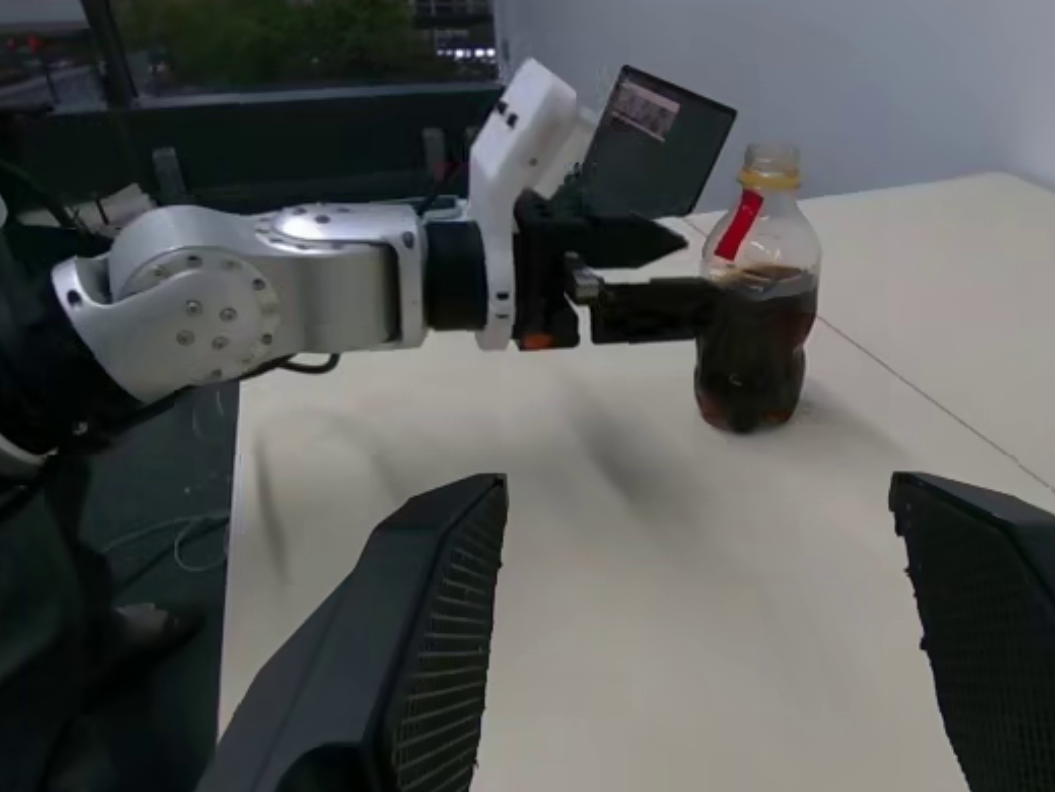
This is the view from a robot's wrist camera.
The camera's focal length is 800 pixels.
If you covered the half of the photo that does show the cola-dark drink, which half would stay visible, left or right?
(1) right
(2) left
2
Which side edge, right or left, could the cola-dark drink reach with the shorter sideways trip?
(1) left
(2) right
2
